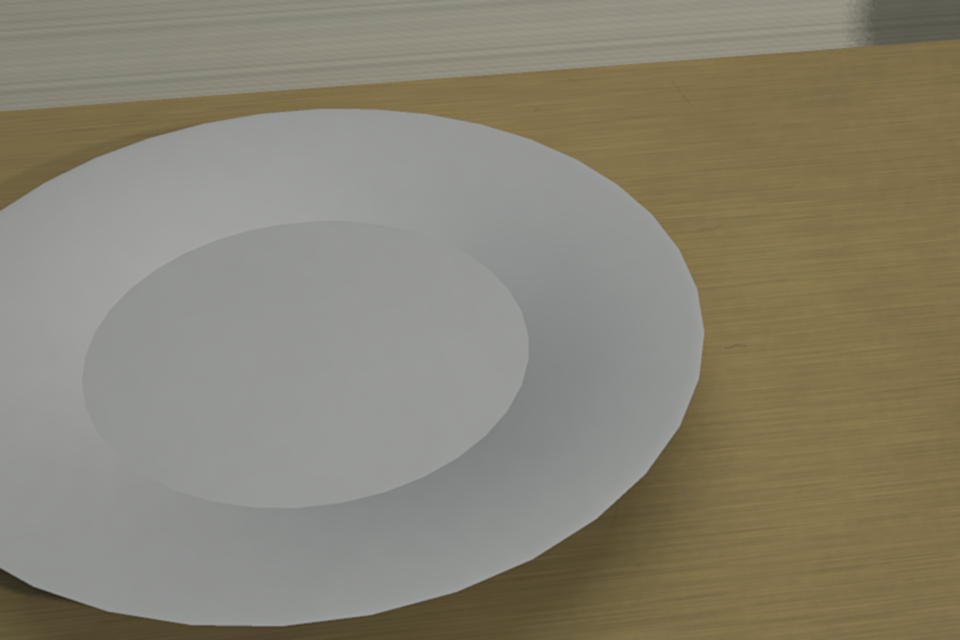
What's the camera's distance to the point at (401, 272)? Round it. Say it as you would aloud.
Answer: fourteen inches
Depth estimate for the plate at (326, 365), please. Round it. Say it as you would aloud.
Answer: thirteen inches
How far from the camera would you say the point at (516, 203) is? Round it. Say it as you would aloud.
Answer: fifteen inches
